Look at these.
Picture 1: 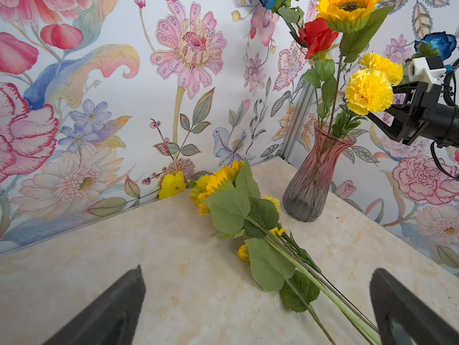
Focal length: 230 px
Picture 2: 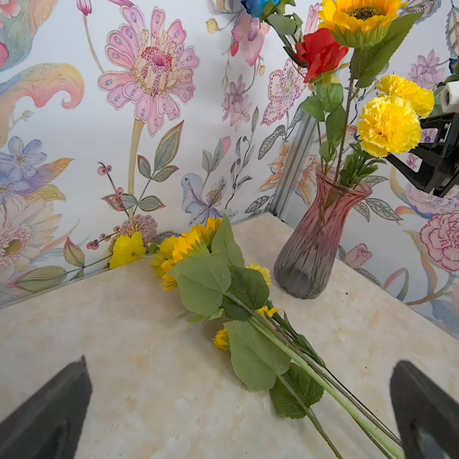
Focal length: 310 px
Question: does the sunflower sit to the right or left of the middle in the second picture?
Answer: Right

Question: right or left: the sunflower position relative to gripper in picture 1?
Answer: Right

